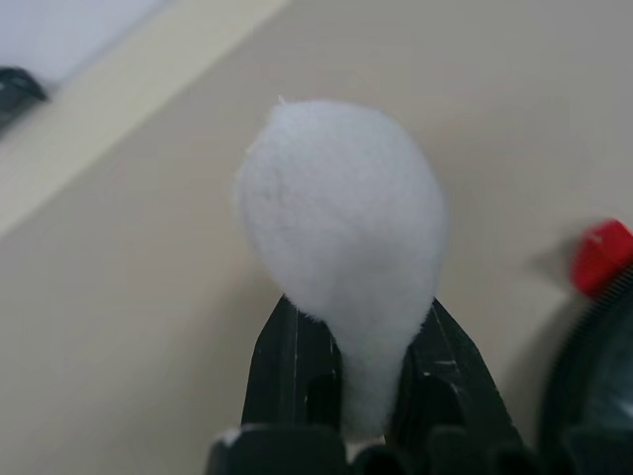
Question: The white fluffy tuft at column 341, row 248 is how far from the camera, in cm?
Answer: 6.1 cm.

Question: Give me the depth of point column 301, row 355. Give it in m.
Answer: 0.061 m.

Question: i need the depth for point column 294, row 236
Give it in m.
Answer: 0.062 m.

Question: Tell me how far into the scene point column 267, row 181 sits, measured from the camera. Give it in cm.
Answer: 6.3 cm.

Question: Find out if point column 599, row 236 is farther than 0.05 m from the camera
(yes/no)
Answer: Yes.

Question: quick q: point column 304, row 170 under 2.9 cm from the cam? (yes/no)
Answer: No.

